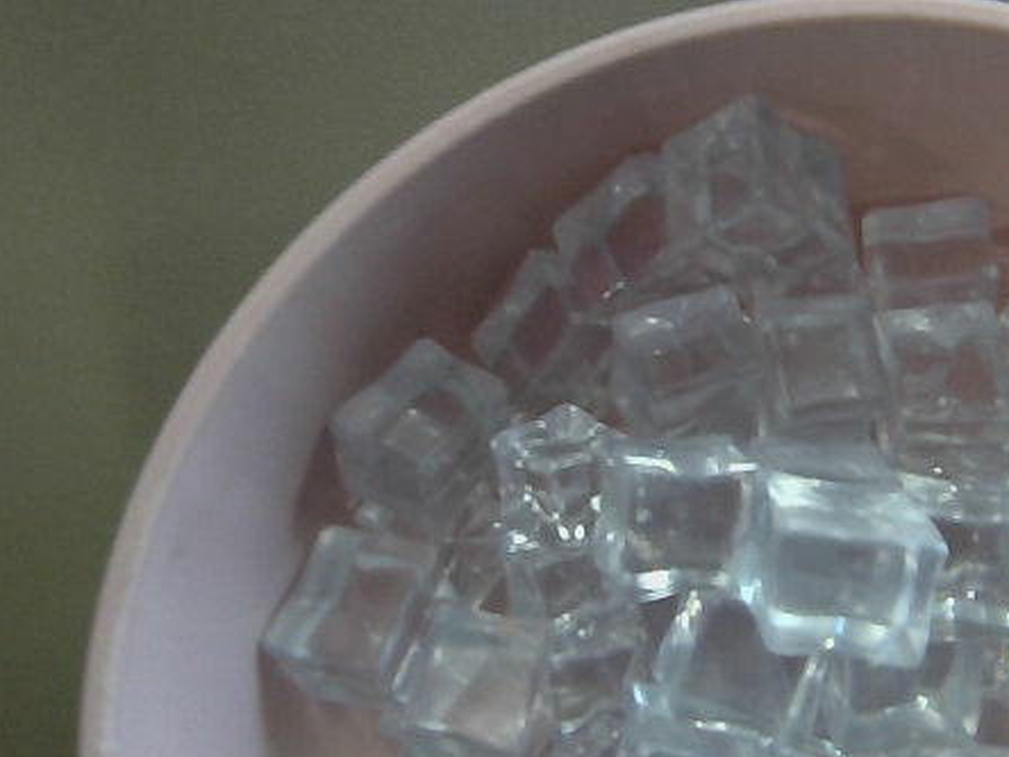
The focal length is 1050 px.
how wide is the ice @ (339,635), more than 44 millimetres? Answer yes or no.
No
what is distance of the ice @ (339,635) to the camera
17.5 centimetres
